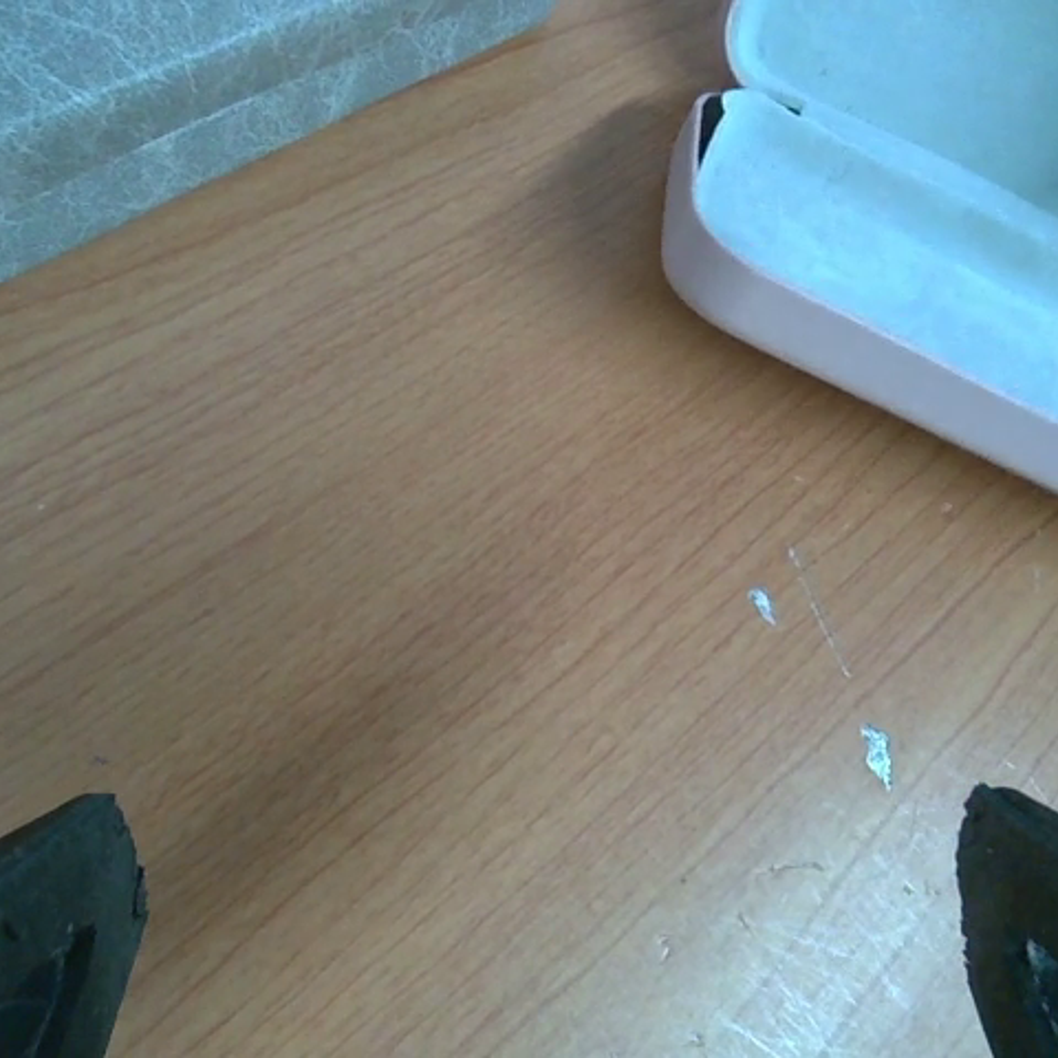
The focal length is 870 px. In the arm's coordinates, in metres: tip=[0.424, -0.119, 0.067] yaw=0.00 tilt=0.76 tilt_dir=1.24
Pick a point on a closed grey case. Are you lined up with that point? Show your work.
Closed grey case: pixel (120, 111)
Spot straight below the gripper: (446, 823)
Error right in the image: about -0.059 m
Error up in the image: about 0.104 m
Image right, in the arm's axes = (cos(yaw), sin(yaw)) = (cos(0.00), sin(0.00)) = (1.000, 0.000)
Image up, in the arm's axes = (-sin(yaw), cos(yaw)) = (0.000, 1.000)
Move = error right * image right + error up * image up = -0.059 * (1.000, 0.000) + 0.104 * (0.000, 1.000) = (-0.059, 0.104) m
New position = tip + move = (0.424, -0.119) + (-0.059, 0.104) = (0.365, -0.015) m
Distance to move = sqrt((-0.059)^2 + 0.104^2) = 0.120 m
Lined up (within 0.02 m)? 0.120 >= 0.02, so no
